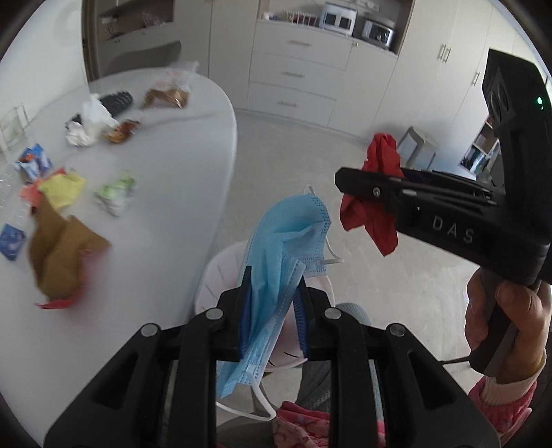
Q: distance camera the point at (214, 284)
A: 416 millimeters
Q: How far away from the viewer does the point at (281, 278) sit?
A: 104 millimeters
Q: Depth of the point at (245, 90) from the viewer?
A: 1649 millimeters
